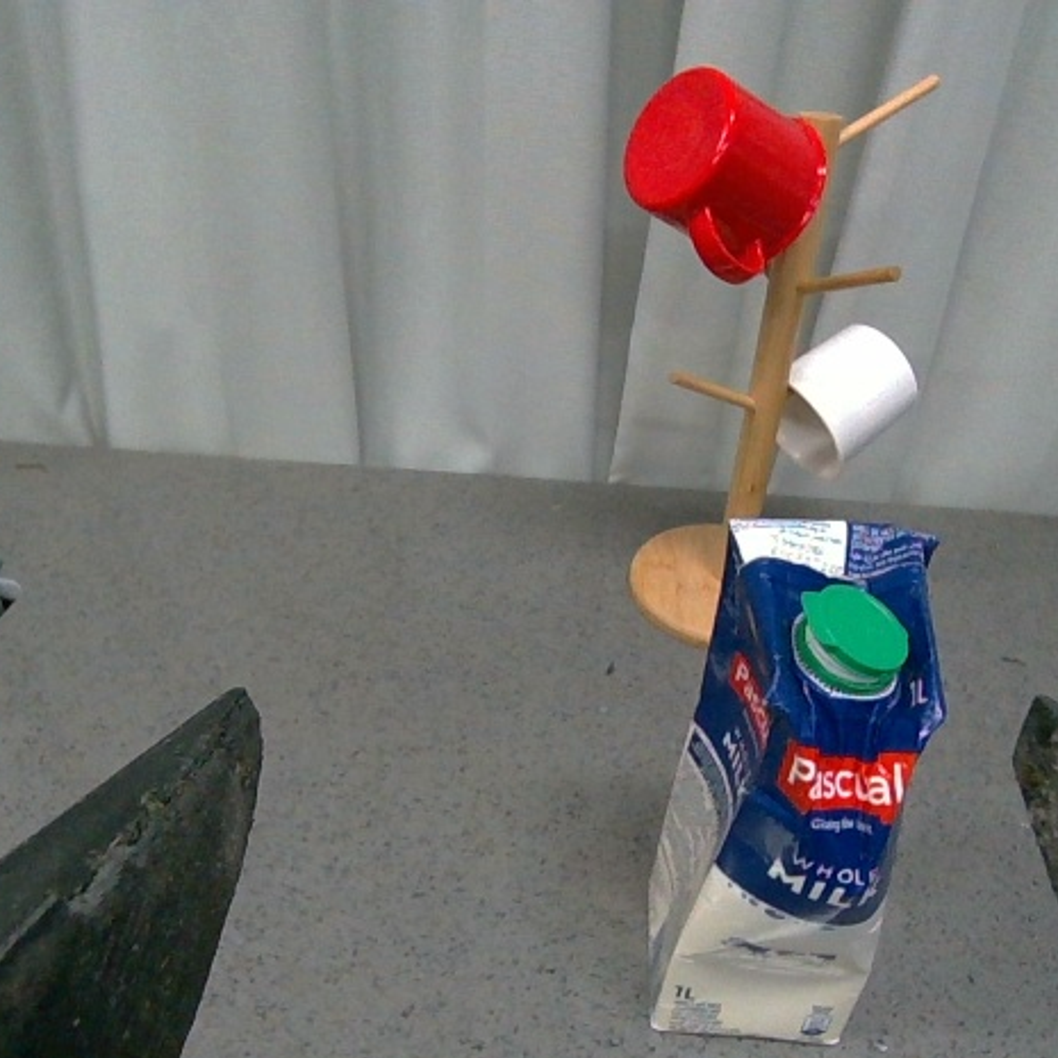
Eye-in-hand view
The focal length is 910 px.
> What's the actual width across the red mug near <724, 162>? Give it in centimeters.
9.3 cm.
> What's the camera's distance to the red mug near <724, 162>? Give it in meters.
0.391 m.
